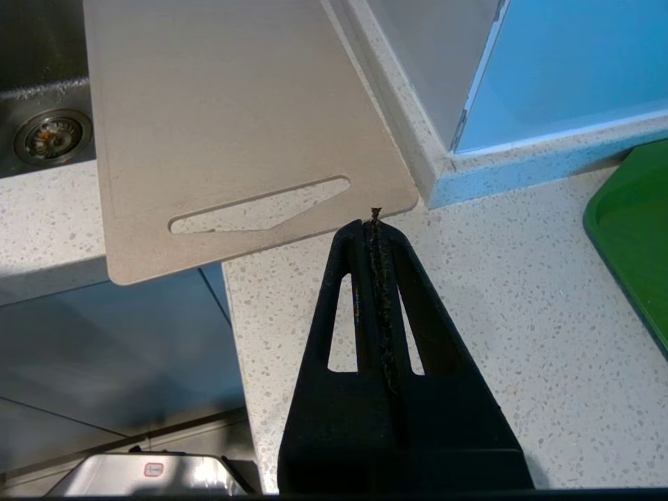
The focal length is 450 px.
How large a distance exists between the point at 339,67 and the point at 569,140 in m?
0.217

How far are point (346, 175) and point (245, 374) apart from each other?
0.586ft

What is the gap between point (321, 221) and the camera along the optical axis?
35.4cm

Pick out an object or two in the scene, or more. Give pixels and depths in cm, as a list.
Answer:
- counter (477, 327): 31.5 cm
- board (227, 117): 40.3 cm

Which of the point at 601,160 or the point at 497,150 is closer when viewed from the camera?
the point at 497,150

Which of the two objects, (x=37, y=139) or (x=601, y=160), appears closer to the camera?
(x=601, y=160)

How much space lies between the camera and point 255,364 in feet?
0.995

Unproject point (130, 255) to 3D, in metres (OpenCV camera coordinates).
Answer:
(-0.157, 0.004, 0.339)

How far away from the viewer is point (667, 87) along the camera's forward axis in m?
0.331

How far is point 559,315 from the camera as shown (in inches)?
12.63

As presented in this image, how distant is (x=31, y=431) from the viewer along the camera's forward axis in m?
0.734

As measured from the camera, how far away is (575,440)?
0.279 meters

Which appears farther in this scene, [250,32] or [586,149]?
[250,32]

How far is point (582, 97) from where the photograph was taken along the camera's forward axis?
0.314 metres

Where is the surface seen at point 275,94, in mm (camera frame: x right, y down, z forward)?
(-55, -146, 417)

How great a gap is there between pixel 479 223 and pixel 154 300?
30.8 cm

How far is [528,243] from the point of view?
1.147 feet

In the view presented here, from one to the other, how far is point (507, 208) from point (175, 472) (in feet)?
2.520
